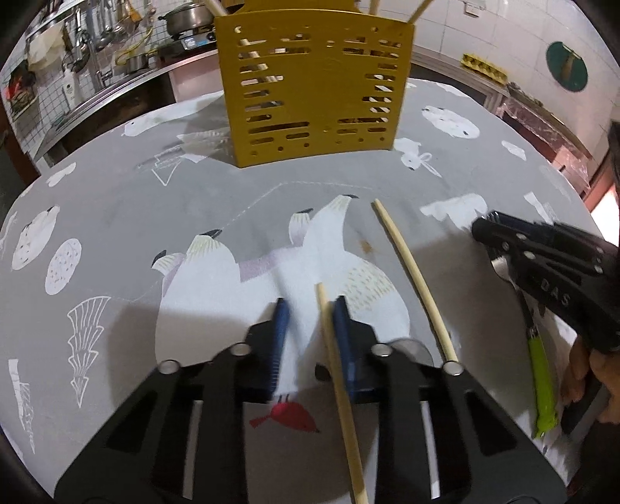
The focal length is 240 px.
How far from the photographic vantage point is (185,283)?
0.429 feet

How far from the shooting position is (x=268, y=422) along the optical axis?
0.298 feet

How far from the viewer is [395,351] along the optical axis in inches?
2.98

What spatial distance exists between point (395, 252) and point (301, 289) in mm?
64

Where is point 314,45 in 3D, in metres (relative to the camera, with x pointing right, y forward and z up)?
(0.003, 0.122, 0.140)

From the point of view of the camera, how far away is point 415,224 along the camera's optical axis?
160 mm

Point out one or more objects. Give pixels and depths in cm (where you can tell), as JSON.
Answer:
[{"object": "grey tablecloth", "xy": [116, 217], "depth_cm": 15.9}, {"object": "wooden chopstick", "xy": [339, 388]}]

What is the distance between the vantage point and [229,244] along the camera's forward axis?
0.15 metres

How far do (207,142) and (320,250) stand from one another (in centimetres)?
17.0

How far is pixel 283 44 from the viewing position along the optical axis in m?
0.12

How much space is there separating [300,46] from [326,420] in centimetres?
22.2

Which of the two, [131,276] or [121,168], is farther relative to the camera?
[121,168]

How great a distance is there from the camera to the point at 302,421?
9.2 centimetres

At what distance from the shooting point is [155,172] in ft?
0.62

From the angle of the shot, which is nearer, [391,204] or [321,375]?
[321,375]

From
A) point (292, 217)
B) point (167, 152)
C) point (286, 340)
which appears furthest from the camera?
point (167, 152)

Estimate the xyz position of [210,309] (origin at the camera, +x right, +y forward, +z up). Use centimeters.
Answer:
(-5.6, 12.3, -3.5)

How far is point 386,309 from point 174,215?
161 mm
